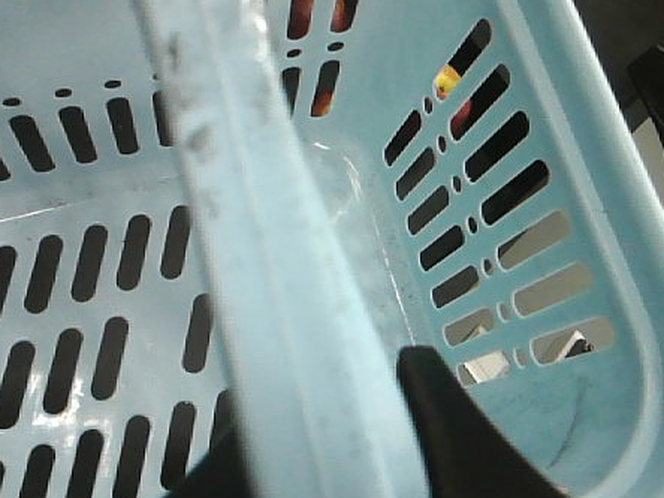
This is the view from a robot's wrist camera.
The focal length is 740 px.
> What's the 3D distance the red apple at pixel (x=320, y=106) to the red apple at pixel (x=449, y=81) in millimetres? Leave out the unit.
61
